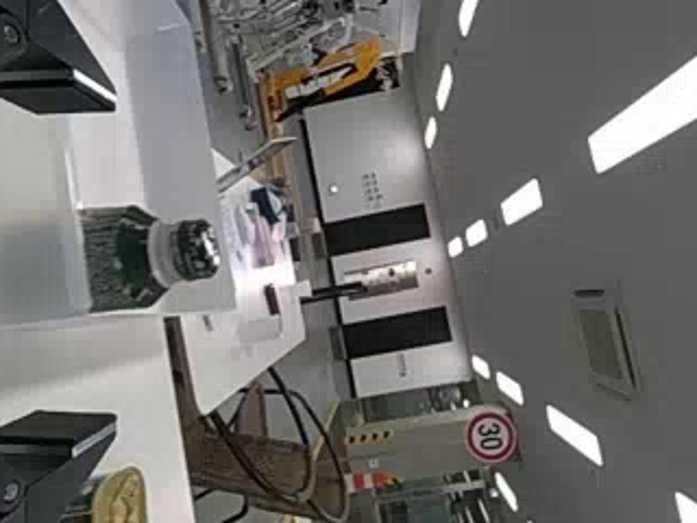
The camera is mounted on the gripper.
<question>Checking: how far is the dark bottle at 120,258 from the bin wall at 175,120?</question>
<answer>0.31 m.</answer>
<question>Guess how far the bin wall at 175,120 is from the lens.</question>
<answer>0.53 m.</answer>
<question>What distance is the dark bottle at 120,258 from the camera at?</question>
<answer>0.27 m.</answer>
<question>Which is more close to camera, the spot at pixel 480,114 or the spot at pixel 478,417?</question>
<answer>The spot at pixel 478,417.</answer>
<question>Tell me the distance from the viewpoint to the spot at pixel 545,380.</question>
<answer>5.44 m.</answer>
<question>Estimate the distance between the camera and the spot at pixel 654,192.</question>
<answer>2.76 m.</answer>
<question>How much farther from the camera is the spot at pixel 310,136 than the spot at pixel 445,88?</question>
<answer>2.97 m.</answer>
